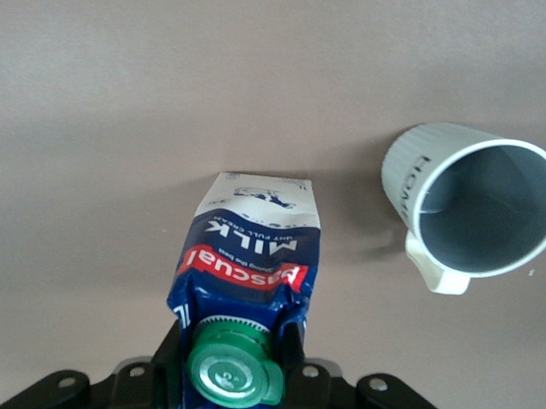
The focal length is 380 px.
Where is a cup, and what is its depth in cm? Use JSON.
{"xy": [477, 207], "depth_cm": 28.1}
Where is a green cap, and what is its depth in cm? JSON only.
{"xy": [233, 367], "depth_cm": 13.4}
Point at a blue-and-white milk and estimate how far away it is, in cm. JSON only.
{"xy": [250, 256], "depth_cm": 16.7}
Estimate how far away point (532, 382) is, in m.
0.367
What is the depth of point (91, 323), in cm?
38.2
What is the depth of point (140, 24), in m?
0.283
